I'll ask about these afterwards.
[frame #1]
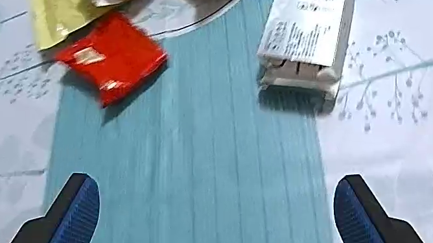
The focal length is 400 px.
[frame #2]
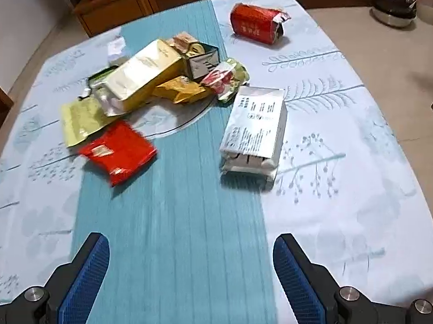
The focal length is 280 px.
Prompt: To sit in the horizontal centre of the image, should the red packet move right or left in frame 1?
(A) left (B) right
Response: (B)

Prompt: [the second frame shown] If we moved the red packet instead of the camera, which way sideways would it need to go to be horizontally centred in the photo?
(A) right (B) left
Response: (A)

